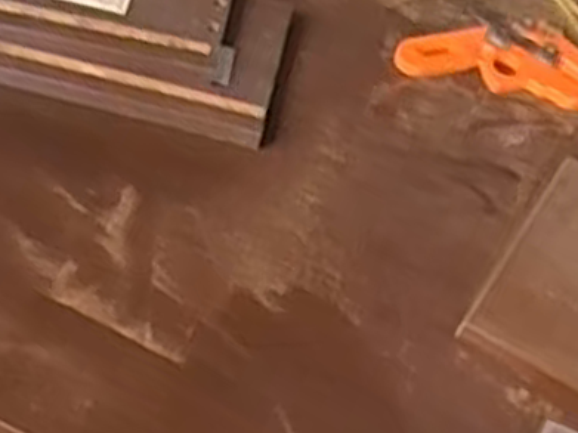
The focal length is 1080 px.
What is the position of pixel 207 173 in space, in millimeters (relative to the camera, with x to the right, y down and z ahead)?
(-62, -32, 811)

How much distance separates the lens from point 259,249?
2.548 ft

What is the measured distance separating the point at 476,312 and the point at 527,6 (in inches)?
13.31

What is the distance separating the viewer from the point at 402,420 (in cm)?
71.4

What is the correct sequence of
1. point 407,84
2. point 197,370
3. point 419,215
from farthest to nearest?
point 407,84, point 419,215, point 197,370

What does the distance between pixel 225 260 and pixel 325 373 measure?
109 millimetres

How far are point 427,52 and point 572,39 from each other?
0.452ft

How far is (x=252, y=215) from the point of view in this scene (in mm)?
793

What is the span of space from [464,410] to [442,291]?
0.090m

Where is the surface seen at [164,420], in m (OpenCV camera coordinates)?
(-0.080, 0.132, 0.684)

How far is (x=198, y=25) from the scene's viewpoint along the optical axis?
0.862 metres

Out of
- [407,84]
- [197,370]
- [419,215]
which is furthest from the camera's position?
[407,84]

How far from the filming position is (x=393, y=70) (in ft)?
2.984

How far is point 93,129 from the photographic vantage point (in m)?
0.816

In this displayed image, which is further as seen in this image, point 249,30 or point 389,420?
point 249,30

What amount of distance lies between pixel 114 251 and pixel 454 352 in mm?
244

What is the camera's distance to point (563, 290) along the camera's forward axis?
0.781 m

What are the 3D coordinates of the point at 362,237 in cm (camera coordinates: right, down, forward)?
(5.3, 1.6, 79.7)

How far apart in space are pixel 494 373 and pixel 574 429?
62 mm

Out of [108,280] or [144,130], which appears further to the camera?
[144,130]

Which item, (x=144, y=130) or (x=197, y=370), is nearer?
(x=197, y=370)

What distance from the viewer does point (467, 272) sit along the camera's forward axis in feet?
2.586

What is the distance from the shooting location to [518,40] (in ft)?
3.114
